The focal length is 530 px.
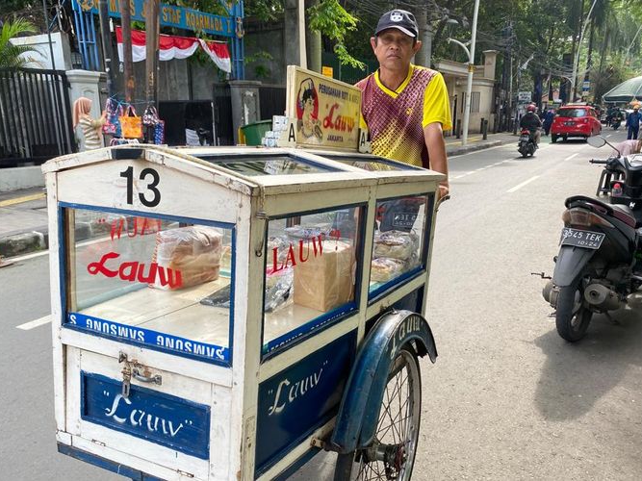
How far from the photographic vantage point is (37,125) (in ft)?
32.5

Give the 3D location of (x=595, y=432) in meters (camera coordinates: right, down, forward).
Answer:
(1.45, 1.02, 2.82)

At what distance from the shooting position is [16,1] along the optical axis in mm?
14027

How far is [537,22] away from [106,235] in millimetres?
36389

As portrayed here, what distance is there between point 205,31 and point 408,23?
11352mm

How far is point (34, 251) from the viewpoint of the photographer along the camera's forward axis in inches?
250

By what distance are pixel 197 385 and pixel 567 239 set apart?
304 cm

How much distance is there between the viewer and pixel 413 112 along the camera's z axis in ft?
10.2

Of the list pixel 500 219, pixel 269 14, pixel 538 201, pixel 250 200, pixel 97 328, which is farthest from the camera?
pixel 269 14

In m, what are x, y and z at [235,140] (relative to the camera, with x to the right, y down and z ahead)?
(-2.26, -2.63, 14.12)

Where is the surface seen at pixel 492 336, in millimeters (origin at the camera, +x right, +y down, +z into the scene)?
(1280, 715, 3982)

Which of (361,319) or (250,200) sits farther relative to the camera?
(361,319)

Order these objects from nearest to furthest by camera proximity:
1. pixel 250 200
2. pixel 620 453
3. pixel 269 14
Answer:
pixel 250 200 → pixel 620 453 → pixel 269 14

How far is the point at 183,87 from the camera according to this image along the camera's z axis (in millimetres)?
14892

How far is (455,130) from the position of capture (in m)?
26.8

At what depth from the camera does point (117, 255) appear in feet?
6.04

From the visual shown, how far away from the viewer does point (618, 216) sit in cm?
384

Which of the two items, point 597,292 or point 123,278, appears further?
point 597,292

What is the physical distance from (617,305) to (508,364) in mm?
915

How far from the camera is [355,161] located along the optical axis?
8.04 ft

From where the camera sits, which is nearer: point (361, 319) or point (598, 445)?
point (361, 319)

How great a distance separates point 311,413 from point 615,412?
2.11m

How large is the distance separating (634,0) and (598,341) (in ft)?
87.8
